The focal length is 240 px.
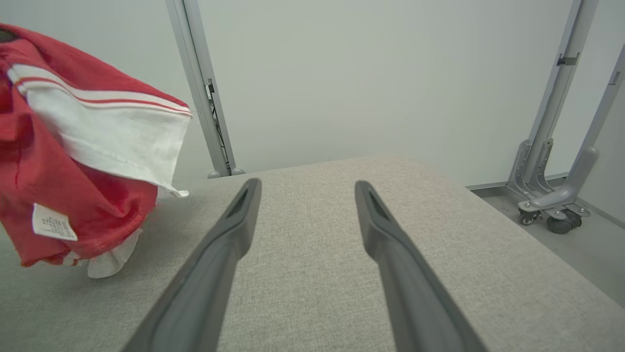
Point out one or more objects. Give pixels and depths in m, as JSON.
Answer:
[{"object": "garment", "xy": [73, 195], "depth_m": 0.169}]

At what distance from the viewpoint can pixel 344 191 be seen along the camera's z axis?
347 mm

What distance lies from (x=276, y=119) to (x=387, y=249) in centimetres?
62.9

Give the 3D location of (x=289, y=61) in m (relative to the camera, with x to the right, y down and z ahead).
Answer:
(-0.056, -0.283, 0.605)

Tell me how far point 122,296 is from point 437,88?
79.4 centimetres

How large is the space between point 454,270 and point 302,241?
15.1 cm

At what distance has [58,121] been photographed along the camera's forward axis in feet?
0.53

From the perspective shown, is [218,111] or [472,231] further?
[218,111]

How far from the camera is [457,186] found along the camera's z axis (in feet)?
1.18

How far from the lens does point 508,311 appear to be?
185 mm

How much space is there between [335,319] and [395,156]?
1.121ft

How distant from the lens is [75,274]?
9.26 inches

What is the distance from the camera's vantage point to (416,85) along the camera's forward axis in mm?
667

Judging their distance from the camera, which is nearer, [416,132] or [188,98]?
[188,98]

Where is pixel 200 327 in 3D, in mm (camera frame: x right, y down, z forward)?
(-25, 35, 53)

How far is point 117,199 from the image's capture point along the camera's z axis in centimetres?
20.2

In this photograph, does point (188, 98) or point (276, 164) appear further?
point (276, 164)

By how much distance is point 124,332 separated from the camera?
0.18 meters
